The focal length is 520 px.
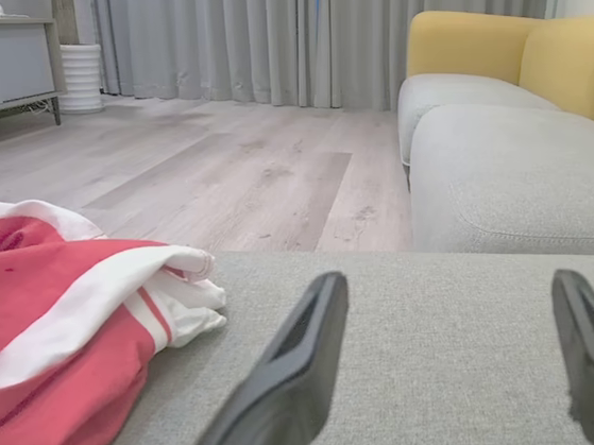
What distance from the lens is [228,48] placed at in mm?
3751

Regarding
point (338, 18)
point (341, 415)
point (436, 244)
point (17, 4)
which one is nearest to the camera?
point (341, 415)

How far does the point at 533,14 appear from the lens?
3299 mm

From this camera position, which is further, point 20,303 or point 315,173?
point 315,173

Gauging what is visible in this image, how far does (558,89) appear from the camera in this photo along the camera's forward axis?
1911 millimetres

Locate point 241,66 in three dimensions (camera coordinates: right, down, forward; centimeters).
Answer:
(-34.6, -105.4, 378.3)

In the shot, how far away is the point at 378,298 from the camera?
37.4cm

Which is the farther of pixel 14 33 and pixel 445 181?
pixel 14 33

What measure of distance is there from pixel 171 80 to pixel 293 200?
241.7cm

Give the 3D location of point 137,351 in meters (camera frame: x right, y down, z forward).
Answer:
(-0.075, 0.063, 0.280)

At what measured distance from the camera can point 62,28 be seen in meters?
3.195

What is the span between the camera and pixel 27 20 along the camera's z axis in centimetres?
266.9

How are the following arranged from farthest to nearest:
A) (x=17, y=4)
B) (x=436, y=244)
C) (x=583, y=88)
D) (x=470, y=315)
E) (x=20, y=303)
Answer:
(x=17, y=4) → (x=583, y=88) → (x=436, y=244) → (x=470, y=315) → (x=20, y=303)

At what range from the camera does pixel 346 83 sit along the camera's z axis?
369.4cm

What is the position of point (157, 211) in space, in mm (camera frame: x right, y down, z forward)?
(-397, -29, 1719)

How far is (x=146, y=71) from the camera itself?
388.3 centimetres

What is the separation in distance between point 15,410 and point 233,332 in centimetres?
12.3

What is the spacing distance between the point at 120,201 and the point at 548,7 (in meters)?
2.891

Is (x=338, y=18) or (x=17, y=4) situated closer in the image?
(x=17, y=4)

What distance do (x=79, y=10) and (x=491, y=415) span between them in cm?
402.0

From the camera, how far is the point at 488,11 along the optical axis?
3.353 m

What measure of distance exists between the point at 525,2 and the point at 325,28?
135.6 centimetres

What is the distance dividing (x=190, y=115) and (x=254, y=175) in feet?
4.482
